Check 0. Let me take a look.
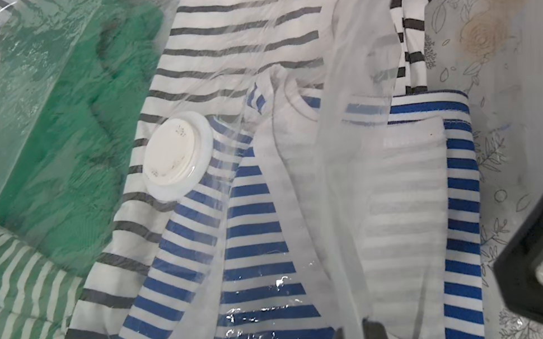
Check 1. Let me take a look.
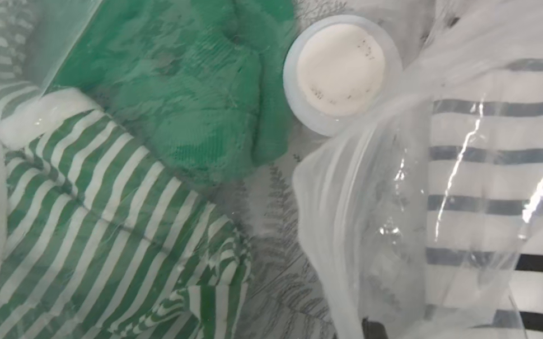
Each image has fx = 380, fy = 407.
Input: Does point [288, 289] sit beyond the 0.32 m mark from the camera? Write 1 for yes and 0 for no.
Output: 0
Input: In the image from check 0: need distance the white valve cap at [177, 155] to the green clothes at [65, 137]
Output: roughly 0.113 m
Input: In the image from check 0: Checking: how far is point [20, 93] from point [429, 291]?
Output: ~0.368 m
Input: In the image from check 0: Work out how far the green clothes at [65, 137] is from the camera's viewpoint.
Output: 0.308 m from the camera.
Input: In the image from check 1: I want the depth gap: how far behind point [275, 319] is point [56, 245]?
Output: Looks like 0.025 m.
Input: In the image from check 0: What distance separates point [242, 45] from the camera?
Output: Roughly 0.266 m.
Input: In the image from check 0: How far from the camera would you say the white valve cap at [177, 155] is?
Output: Roughly 0.242 m.
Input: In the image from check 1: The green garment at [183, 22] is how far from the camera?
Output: Looks like 0.202 m.
